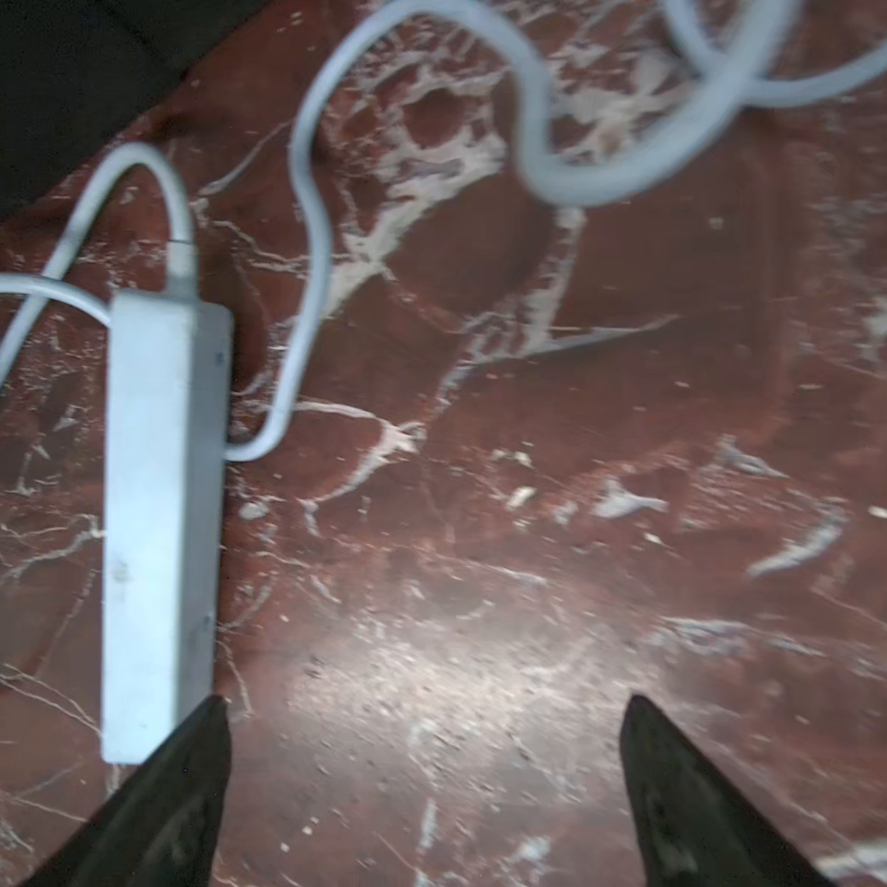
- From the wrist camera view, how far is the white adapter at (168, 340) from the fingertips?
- about 141 millimetres
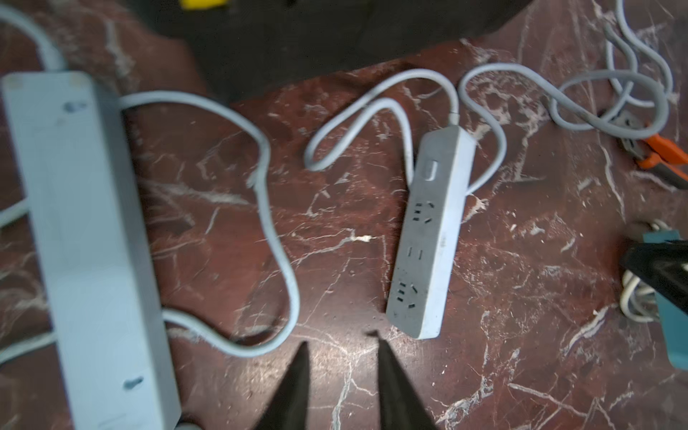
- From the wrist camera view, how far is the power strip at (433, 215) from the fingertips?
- about 146 millimetres
